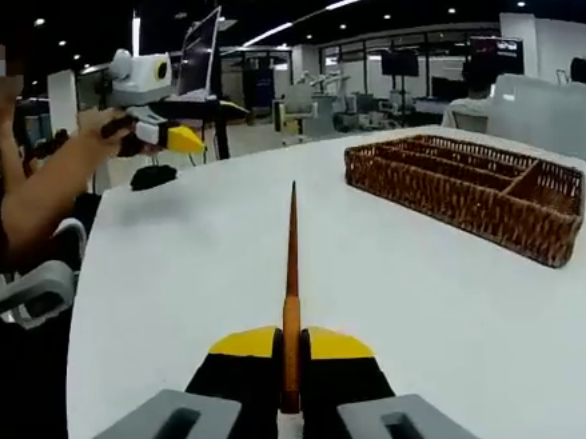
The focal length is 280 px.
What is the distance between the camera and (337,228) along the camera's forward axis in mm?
307

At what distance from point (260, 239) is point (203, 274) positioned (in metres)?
0.076

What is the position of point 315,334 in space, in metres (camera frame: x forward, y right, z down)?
(0.103, 0.009, 0.045)

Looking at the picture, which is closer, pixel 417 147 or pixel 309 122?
pixel 417 147

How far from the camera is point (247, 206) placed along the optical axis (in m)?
0.382

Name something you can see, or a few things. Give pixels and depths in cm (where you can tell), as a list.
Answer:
- tray [513, 226]: 21.8 cm
- thin brown utensil [291, 272]

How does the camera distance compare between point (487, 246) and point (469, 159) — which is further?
point (469, 159)

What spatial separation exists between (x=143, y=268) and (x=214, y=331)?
122 mm

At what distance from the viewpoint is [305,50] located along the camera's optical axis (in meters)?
5.089

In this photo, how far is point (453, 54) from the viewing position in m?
4.101

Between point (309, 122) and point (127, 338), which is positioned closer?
point (127, 338)

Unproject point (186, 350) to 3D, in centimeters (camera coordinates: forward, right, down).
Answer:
(16.5, -7.0, 8.9)

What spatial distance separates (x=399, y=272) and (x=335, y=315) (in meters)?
0.074

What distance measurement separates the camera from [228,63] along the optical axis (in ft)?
16.247

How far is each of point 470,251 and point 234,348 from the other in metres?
0.246

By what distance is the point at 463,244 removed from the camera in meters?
0.251

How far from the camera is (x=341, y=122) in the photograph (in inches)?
201.02

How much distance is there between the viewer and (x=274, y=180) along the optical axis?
0.479 meters
